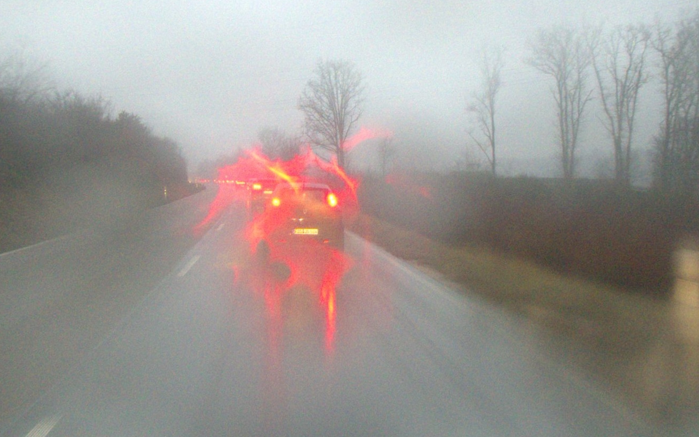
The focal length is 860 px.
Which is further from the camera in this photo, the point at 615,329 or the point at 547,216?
the point at 547,216

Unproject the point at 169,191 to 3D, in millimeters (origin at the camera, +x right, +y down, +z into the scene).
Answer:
(-11933, -1682, 56319)

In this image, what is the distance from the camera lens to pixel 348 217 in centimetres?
1677

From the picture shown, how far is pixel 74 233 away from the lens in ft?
76.2

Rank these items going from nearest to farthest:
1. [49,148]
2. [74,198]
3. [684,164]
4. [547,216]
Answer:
1. [684,164]
2. [547,216]
3. [74,198]
4. [49,148]

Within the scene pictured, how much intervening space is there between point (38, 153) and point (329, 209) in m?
26.0

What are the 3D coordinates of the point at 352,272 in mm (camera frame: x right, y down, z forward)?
(61, 1003, 16886)

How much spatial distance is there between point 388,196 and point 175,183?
1599 cm

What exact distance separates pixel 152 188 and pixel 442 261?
142ft

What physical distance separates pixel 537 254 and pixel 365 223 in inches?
278

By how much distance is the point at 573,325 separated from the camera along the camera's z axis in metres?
9.51

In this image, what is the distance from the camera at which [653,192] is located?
720cm

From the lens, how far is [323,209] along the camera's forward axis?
1682cm

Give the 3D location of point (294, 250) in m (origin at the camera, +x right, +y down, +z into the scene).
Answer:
(-1.07, 0.59, 16.76)

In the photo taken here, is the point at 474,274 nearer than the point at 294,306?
Yes

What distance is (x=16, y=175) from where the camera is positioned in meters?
32.3

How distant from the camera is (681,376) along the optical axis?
273 inches

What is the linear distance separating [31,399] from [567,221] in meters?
17.8

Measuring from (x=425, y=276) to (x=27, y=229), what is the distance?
531 inches

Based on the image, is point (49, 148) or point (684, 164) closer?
point (684, 164)

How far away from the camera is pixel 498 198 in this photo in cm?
2908

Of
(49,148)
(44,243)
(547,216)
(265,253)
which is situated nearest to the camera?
(265,253)

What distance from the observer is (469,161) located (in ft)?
118
